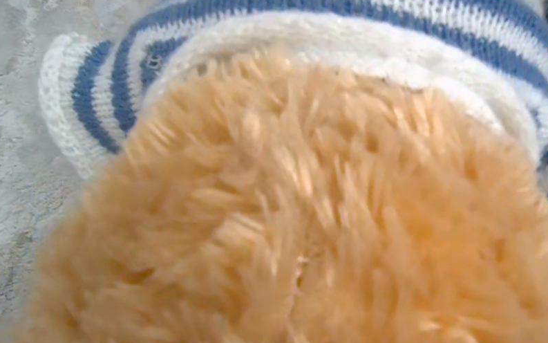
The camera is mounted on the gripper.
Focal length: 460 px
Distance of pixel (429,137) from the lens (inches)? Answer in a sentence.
The distance between the lens and pixel (429,137) is 3.4in.
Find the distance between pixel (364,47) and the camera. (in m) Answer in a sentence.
The distance from the camera to pixel (364,47) is 0.097m.
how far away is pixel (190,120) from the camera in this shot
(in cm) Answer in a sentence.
Pixel (190,120) has a depth from the camera of 9.0cm.
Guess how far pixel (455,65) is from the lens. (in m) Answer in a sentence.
The distance from the camera to pixel (455,65) is 0.100m.
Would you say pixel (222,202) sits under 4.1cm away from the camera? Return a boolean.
False
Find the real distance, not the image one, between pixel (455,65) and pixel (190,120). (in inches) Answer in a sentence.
A string stretched from pixel (455,65) to pixel (190,120) would measure 2.3in.
